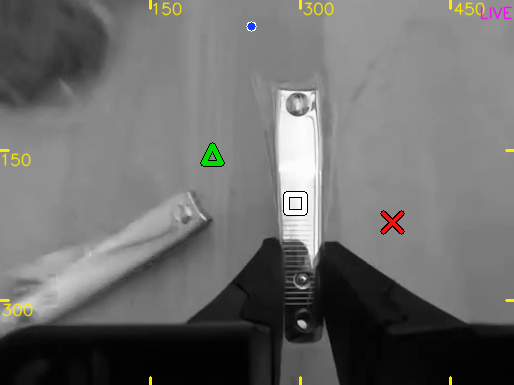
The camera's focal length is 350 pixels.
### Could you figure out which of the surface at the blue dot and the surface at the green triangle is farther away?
the surface at the blue dot

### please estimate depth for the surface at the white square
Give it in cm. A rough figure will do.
10 centimeters

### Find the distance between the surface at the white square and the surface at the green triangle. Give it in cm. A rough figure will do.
7 centimeters

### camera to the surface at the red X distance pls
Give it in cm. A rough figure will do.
15 centimeters

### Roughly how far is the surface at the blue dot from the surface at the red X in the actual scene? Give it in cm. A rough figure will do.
13 centimeters

